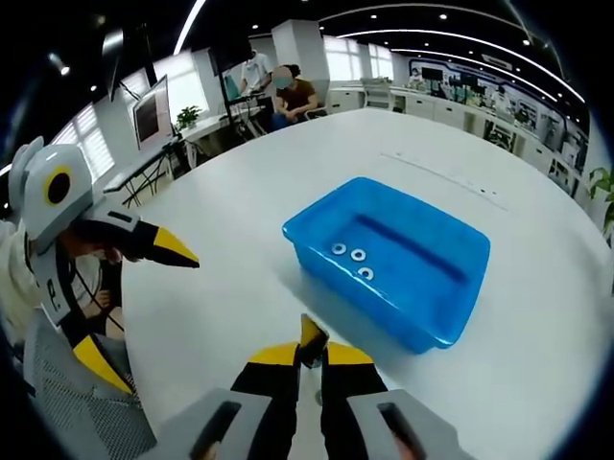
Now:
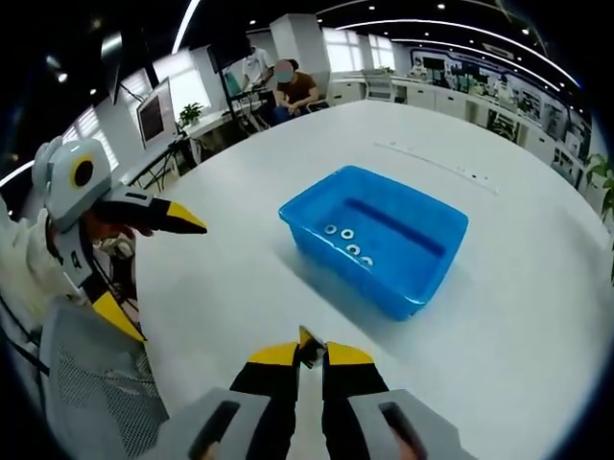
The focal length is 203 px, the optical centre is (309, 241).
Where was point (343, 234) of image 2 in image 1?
[354, 255]
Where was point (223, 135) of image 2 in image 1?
[219, 140]
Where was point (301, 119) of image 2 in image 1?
[300, 126]
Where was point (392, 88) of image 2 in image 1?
[391, 98]
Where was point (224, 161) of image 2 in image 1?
[221, 167]
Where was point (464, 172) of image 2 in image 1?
[473, 187]
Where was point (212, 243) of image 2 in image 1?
[207, 261]
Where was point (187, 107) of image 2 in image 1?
[185, 110]
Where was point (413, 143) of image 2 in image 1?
[420, 154]
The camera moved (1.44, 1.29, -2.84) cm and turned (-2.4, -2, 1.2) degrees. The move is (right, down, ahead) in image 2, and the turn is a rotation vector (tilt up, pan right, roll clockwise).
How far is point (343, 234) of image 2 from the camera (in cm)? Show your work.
Same point in image 1: (354, 255)
Lens distortion: small
Corrected for the turn = (354, 255) rotated by (2.4, 2, -1.2) degrees = (362, 246)
Disparity in x = 362 - 343 = 19 px
Pixels from centre = 362 - 309 = 53 px
Depth = (focal length · move right - pixels from centre · move ahead) / disparity = (203 · 1.44 - 53 · (-2.84)) / 19 = (292.32 - (-150.52)) / 19 = 442.84 / 19 = 23.3 cm
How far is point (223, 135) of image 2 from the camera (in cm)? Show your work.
Same point in image 1: (219, 140)
Lens distortion: too large to triangulate
Depth by eye ≈ 225.1 cm
